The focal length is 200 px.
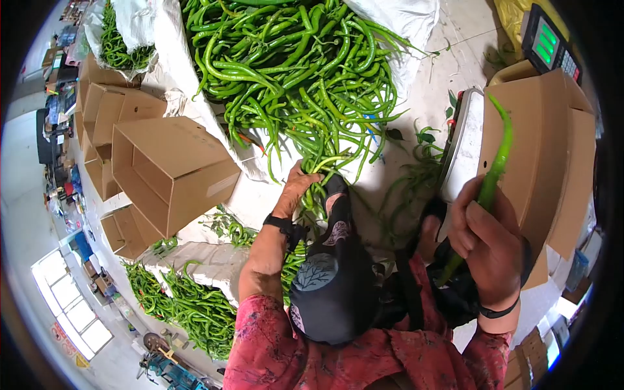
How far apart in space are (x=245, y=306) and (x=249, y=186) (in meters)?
0.47

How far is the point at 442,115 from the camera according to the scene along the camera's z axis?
47.0 cm

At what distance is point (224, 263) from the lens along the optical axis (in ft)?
2.06

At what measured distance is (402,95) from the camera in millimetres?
463

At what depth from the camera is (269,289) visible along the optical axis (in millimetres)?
322

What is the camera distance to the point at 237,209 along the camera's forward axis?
2.361 ft

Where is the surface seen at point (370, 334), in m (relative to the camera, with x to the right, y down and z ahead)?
(0.095, 0.218, 0.217)

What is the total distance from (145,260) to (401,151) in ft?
4.00

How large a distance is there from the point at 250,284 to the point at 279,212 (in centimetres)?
17.6

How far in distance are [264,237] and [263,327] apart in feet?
0.64

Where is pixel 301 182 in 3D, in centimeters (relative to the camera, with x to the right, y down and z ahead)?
(-0.9, -0.2, 48.9)

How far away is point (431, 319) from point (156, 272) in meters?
1.02

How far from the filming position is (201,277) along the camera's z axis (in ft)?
1.85

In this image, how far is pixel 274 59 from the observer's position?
42.2 centimetres

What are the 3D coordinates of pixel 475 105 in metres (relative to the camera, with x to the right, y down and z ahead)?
(0.460, -0.213, 0.360)

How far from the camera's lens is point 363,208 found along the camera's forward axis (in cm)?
62.5

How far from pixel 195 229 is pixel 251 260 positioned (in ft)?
2.05

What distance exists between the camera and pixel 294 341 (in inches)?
9.21
